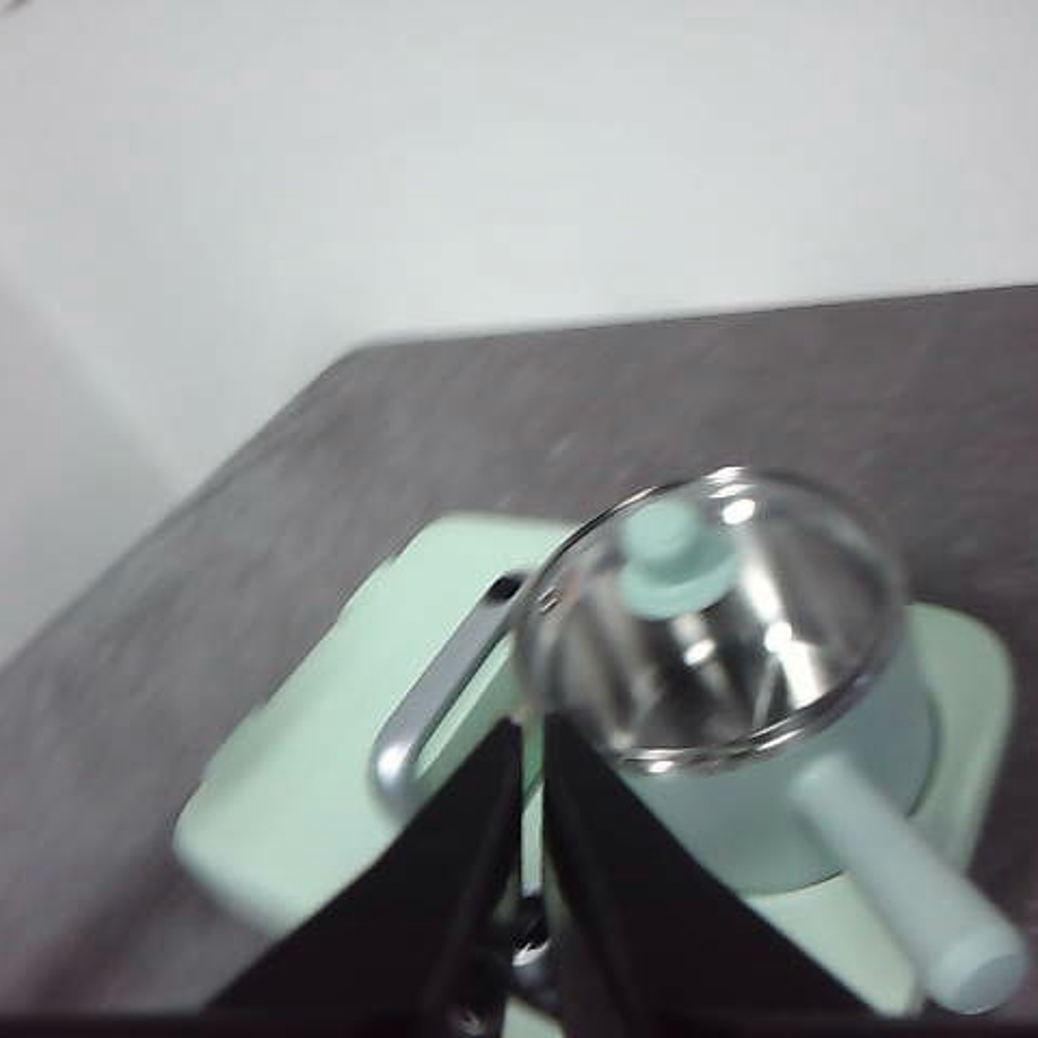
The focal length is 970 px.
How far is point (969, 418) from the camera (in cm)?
63.1
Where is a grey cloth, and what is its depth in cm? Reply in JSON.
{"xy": [1017, 427], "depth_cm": 60.8}
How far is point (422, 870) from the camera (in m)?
0.085
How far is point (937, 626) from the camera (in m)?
0.447
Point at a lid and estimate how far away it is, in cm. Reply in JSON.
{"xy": [749, 643], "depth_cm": 40.9}
